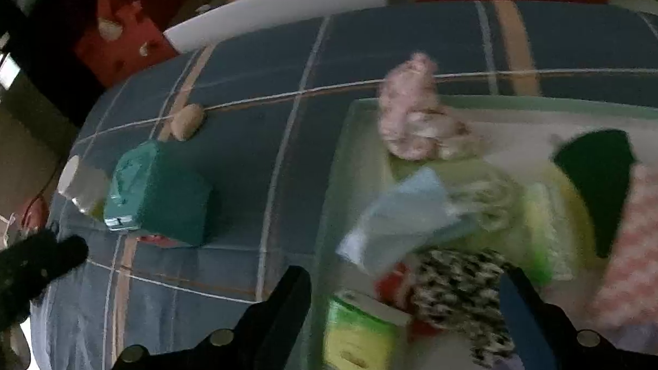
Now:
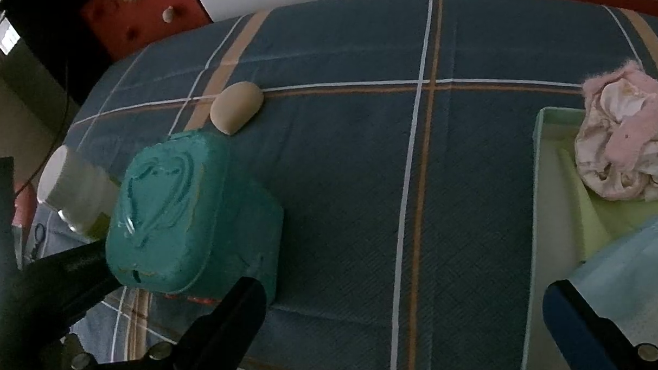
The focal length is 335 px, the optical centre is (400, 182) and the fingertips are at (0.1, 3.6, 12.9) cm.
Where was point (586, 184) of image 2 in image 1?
[389, 151]
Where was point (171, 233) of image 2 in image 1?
[136, 196]
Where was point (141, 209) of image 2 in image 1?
[123, 185]
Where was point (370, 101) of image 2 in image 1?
[268, 110]
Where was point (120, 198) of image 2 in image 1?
[112, 183]
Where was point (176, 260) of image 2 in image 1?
[137, 207]
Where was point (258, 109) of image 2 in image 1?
[201, 122]
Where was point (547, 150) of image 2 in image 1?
[369, 129]
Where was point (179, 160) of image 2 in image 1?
[141, 156]
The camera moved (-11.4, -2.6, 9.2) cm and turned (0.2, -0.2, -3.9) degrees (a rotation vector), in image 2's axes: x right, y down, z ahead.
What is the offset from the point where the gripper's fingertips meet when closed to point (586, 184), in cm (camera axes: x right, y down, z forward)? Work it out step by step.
Same point in image 1: (389, 151)
Lens distortion: too large to triangulate
Estimated depth: about 17.7 cm
Right of the camera: about 11.0 cm
Down from the camera: about 0.1 cm
From the fingertips = (right, down, depth) - fingertips = (11.0, 0.1, 17.7) - (0.1, 3.6, 12.9) = (10.9, -3.5, 4.8) cm
Would closing now pinch that exact spot? no
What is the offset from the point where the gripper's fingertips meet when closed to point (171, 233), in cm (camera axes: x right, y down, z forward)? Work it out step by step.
Same point in image 1: (136, 196)
Lens distortion: too large to triangulate
Estimated depth: about 11.9 cm
Right of the camera: about -9.9 cm
Down from the camera: about 2.2 cm
From the fingertips = (right, down, depth) - fingertips = (-9.9, 2.2, 11.9) - (0.1, 3.6, 12.9) = (-10.0, -1.4, -1.0) cm
Would closing now pinch that exact spot? no
